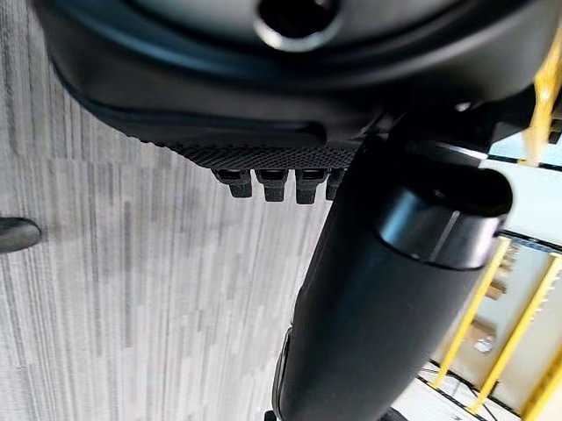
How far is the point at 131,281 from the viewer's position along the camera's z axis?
26.05 inches

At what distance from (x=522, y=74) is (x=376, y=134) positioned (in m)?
0.027

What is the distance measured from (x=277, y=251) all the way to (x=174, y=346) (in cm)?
46.5

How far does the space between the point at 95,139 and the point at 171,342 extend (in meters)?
0.615

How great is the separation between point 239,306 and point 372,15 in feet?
3.379

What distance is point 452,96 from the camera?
0.050 meters

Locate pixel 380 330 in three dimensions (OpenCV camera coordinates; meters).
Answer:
(0.022, 0.027, 0.067)

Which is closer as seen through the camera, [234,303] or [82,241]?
[82,241]

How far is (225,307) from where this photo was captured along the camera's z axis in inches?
36.89

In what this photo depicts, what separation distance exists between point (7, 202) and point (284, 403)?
61.7 centimetres

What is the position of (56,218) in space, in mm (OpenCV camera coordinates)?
(-458, -11, 511)

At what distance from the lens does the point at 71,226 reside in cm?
53.3

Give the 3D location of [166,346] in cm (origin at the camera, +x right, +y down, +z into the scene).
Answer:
(-38.7, 37.4, 81.3)

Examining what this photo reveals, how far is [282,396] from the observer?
0.306 ft

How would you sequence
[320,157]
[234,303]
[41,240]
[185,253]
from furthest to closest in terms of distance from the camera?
[234,303] > [185,253] > [41,240] > [320,157]

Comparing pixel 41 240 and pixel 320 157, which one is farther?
pixel 41 240

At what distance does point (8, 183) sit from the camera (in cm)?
44.4

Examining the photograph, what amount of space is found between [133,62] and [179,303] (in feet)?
2.797

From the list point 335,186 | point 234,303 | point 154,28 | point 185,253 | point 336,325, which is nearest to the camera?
point 154,28

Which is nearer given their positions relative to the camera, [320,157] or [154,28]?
[154,28]

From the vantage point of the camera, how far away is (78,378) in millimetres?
650

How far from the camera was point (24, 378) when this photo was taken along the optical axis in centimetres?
56.2

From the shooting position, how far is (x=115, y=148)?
53.9cm
